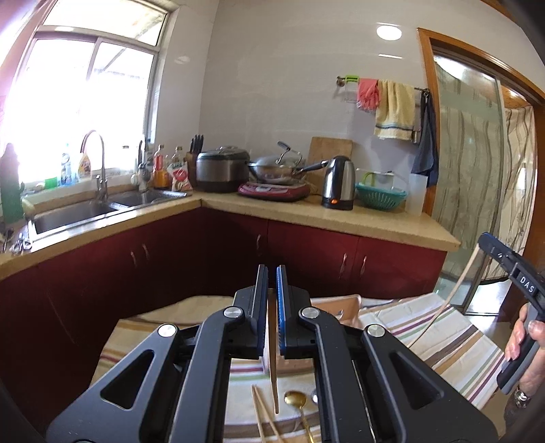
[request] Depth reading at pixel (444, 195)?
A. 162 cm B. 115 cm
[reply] B. 115 cm
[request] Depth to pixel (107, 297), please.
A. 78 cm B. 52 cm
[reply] B. 52 cm
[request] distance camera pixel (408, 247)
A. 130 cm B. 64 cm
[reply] B. 64 cm
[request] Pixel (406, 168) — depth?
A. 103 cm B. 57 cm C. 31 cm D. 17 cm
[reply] A. 103 cm
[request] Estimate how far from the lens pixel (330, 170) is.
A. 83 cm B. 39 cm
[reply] A. 83 cm
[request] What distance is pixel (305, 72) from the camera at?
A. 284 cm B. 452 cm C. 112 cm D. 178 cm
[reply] C. 112 cm
